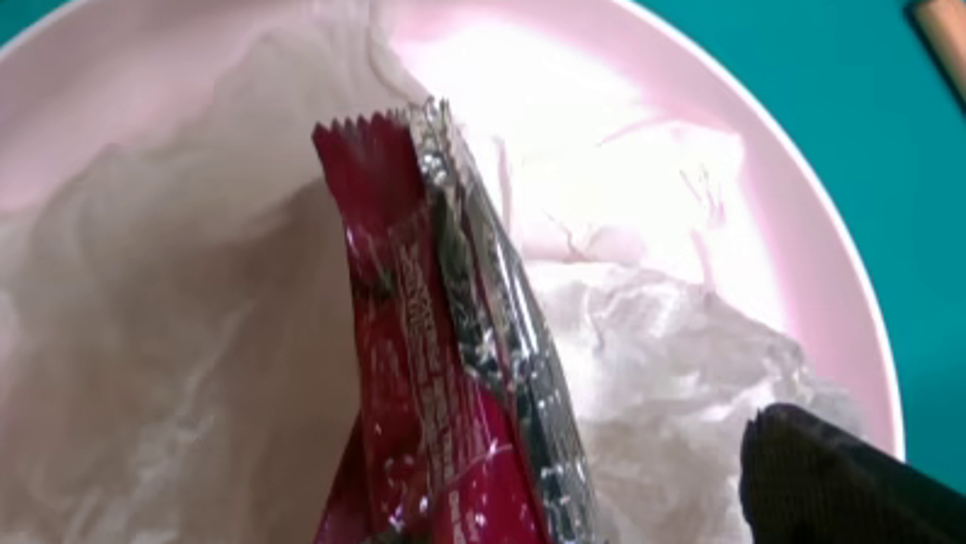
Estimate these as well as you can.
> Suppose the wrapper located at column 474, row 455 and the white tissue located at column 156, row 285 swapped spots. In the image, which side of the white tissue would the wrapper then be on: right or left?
Left.
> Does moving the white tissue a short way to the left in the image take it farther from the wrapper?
Yes.
